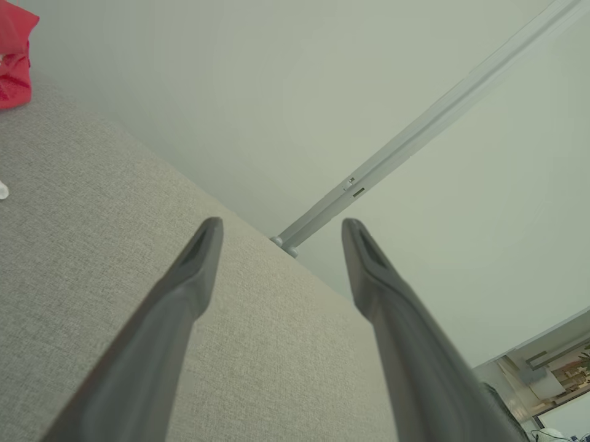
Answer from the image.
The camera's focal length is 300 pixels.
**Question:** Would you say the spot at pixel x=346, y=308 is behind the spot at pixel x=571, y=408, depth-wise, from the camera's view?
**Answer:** no

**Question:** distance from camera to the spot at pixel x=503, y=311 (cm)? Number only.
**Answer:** 110

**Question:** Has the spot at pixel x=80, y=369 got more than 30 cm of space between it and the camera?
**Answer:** no

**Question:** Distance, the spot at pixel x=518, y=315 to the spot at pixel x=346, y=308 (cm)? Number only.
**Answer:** 92

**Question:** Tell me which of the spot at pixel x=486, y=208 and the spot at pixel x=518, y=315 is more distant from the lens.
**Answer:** spot at pixel x=518, y=315

